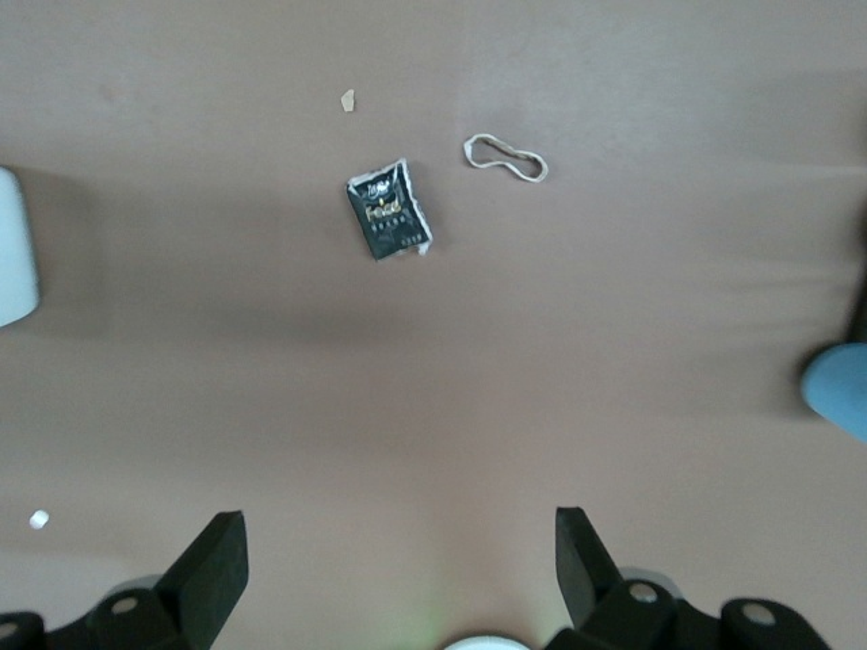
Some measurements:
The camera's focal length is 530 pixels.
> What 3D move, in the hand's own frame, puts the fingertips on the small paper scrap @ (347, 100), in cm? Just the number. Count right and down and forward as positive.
[-6.2, -21.7, +30.4]
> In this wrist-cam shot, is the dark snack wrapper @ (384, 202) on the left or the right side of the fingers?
left
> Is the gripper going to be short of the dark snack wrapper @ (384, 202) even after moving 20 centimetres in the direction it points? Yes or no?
Yes
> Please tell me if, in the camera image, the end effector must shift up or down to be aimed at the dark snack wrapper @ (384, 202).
up
